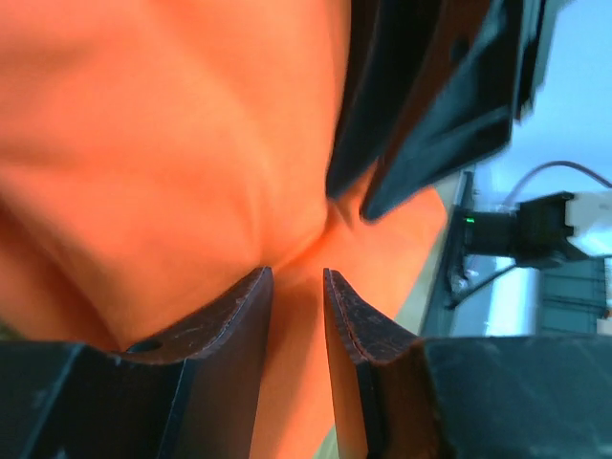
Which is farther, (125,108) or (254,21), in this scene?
(254,21)

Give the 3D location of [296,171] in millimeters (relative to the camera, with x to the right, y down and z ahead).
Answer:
(-5, -28, 165)

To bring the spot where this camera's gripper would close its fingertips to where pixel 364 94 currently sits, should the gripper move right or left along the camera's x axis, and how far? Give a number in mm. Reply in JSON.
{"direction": "right", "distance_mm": 30}

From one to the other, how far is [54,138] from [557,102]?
774 millimetres

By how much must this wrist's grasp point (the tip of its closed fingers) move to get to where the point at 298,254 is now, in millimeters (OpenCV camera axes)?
(1, -7, 26)

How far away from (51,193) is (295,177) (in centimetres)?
9.4

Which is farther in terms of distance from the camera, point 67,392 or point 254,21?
point 254,21

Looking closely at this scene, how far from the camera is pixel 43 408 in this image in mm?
31

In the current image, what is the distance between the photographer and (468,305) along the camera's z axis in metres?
0.597

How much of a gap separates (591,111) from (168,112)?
74.9 centimetres

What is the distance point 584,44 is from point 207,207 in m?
0.703

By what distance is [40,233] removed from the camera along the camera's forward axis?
94 mm

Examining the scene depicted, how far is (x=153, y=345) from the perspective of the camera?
74 millimetres

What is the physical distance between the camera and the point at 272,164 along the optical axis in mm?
154

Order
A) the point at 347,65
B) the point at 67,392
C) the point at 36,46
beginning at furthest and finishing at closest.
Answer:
the point at 347,65
the point at 36,46
the point at 67,392

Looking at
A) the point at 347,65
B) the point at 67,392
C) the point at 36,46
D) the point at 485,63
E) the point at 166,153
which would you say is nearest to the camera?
the point at 67,392

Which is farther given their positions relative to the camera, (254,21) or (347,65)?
(347,65)

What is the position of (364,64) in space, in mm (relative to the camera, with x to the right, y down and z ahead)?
(24, -73, 159)

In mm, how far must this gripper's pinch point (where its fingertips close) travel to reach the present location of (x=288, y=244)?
23

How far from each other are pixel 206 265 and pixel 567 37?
0.709m

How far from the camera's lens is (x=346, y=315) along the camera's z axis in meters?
0.093

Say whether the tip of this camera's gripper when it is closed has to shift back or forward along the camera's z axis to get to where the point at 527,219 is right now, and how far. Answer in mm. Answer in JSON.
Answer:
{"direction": "forward", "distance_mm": 316}

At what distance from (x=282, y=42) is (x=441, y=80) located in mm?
63

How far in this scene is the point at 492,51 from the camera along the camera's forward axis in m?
0.142

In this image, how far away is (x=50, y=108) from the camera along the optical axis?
0.094 meters

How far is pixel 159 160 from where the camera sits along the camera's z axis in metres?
0.118

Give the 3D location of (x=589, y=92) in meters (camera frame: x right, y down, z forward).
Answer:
(0.463, -0.235, 0.610)
